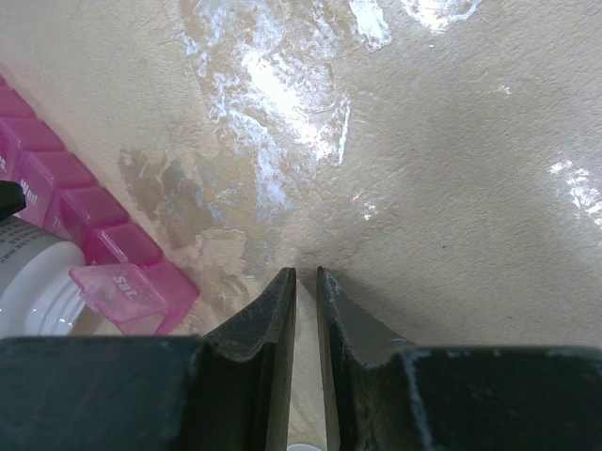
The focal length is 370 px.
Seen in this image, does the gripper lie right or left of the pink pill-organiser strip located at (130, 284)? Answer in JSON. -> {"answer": "right"}
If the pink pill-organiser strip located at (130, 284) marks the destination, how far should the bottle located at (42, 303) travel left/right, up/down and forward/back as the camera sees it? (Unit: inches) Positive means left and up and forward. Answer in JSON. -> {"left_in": -1.3, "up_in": 0.3, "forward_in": 0.2}
